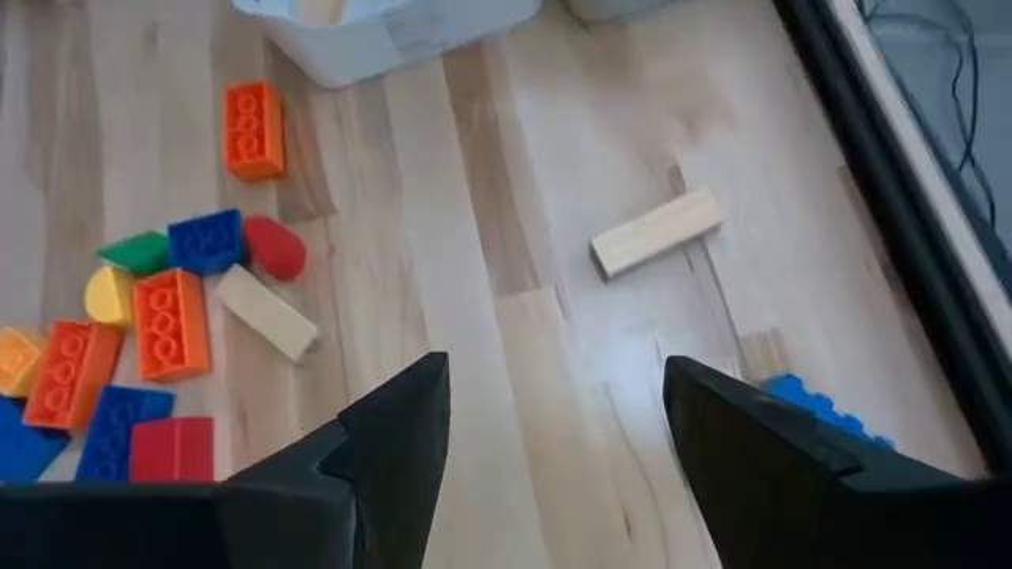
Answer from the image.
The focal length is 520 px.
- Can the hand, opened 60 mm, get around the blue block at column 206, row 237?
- yes
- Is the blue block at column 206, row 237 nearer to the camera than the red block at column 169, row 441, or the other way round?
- the red block
